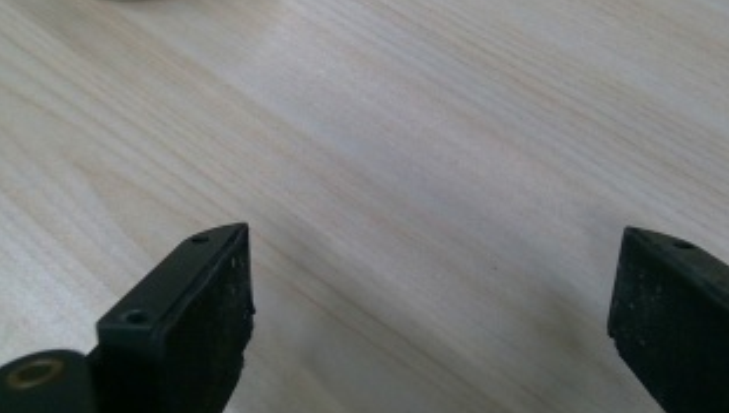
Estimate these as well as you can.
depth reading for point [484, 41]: 13.2 cm
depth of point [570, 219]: 11.8 cm
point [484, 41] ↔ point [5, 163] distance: 12.8 cm
